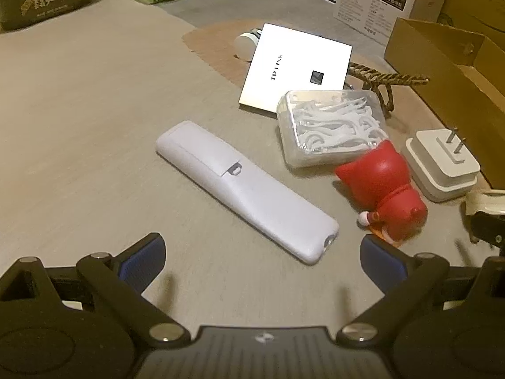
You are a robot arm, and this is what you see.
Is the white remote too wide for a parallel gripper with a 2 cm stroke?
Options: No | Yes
Yes
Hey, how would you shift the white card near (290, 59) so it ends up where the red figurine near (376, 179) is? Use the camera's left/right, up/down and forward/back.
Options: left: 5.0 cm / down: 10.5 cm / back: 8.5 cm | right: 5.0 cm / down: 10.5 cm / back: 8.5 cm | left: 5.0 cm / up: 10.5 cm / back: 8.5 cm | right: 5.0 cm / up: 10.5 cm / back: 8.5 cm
right: 5.0 cm / down: 10.5 cm / back: 8.5 cm
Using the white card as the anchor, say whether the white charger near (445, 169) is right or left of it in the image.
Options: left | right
right
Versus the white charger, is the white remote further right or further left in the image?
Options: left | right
left
